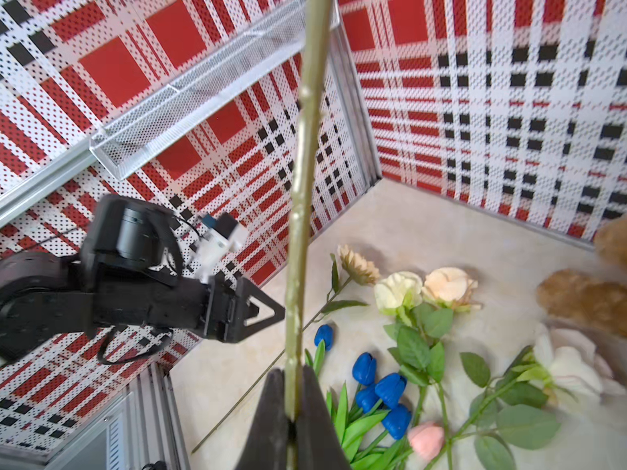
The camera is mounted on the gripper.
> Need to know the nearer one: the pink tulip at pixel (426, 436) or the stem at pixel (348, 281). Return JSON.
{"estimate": "pink tulip"}
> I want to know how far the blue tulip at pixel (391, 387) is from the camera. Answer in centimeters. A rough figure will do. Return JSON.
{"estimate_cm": 37}
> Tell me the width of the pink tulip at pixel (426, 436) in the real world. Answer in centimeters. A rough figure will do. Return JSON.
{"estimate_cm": 4}
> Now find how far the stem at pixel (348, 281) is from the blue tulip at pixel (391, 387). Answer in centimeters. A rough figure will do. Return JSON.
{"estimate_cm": 22}
